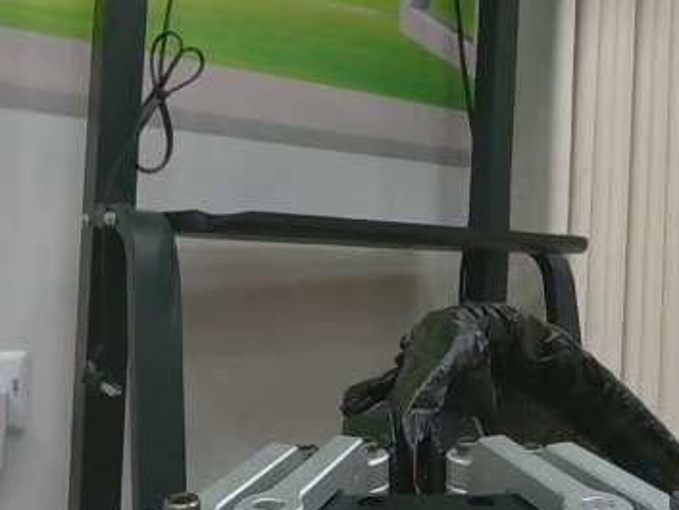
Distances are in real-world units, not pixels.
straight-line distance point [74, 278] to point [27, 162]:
5.3 in
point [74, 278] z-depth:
33.5 in
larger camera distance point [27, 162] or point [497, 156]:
point [497, 156]
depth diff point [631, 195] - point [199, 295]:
8.4 in
